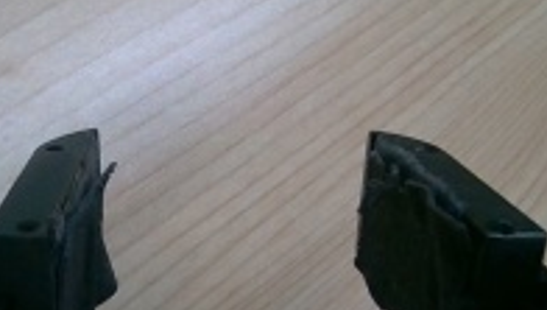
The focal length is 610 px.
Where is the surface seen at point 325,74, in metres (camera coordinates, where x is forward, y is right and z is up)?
(0.171, 0.013, 0.022)

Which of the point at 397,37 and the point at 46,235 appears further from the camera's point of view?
the point at 397,37

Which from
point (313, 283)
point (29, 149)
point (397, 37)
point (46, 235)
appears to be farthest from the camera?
point (397, 37)

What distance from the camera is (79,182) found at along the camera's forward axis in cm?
8.6

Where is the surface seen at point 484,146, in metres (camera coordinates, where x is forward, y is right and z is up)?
(0.189, 0.060, 0.002)

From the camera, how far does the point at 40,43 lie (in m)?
0.14

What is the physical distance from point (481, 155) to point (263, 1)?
0.254 ft

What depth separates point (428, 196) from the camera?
0.09m

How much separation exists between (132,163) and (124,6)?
0.04m

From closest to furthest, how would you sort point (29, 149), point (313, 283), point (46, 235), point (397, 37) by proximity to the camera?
1. point (46, 235)
2. point (29, 149)
3. point (313, 283)
4. point (397, 37)

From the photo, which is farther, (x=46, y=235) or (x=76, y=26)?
(x=76, y=26)

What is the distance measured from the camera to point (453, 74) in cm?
19.2

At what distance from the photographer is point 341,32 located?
0.583ft

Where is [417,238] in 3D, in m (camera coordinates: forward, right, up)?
(0.090, 0.020, -0.012)

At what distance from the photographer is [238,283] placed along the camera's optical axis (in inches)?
5.59

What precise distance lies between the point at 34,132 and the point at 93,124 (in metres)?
0.01

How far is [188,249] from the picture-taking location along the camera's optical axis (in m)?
0.14

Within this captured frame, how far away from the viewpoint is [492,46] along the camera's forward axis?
7.99 inches

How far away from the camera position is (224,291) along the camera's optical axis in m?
0.14

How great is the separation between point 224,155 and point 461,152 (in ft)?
0.24

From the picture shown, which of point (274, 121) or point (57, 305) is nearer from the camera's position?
point (57, 305)

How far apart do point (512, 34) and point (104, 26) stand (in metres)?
0.13

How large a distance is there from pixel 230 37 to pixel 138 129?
3.7 centimetres
